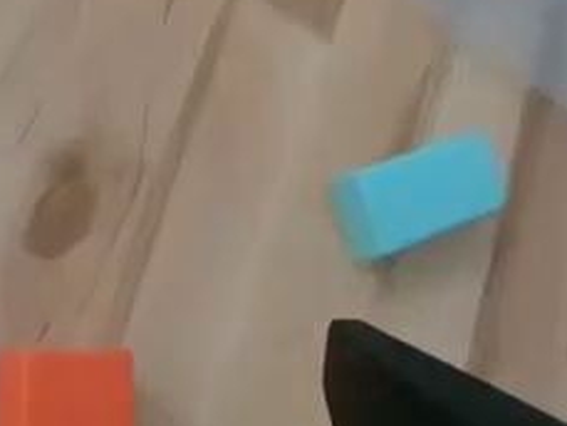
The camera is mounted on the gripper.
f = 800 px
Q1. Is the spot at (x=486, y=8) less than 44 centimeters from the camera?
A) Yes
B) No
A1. A

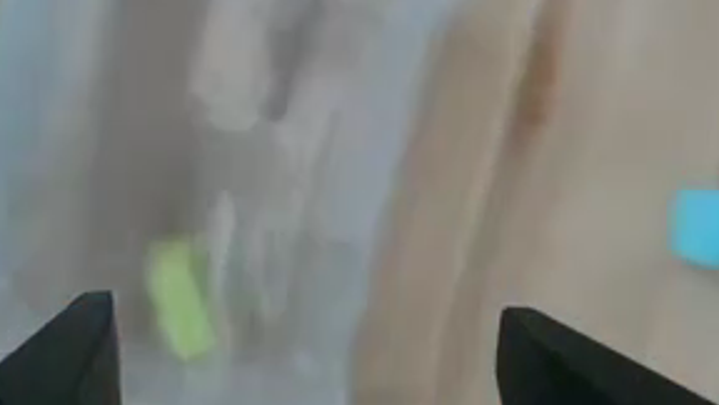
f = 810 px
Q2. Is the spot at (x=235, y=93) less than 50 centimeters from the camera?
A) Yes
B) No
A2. A

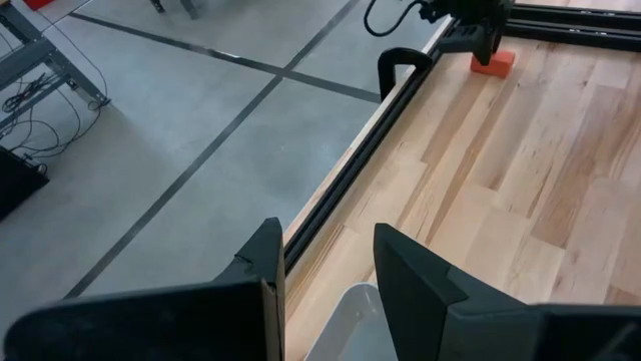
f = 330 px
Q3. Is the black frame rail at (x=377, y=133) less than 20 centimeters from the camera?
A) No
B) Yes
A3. A

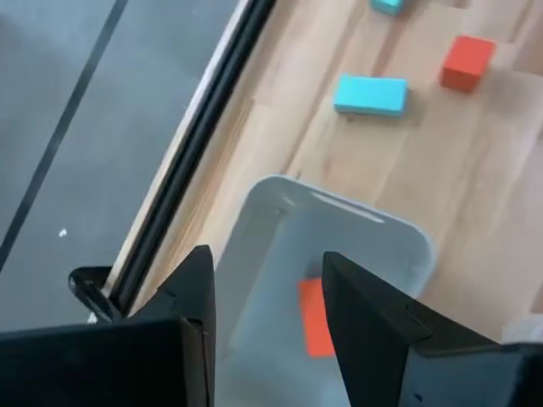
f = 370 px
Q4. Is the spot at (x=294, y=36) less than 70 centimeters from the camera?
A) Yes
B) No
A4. A

